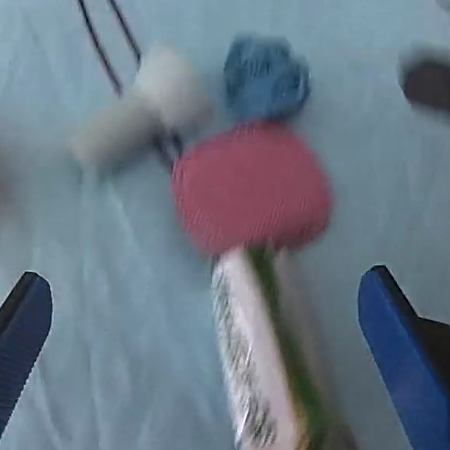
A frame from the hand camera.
Q: Scanning the picture right to left like Arabic text, which would you reach first, the blue crumpled wad or the pale small bottle near (x=141, y=112)? Format: JSON
A: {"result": "the blue crumpled wad"}
Q: In photo terms, if a rope tied to the pale small bottle near (x=141, y=112) is pulled leftwards, does the pale small bottle near (x=141, y=112) move toward the centre or away from the centre? Format: JSON
A: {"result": "away from the centre"}
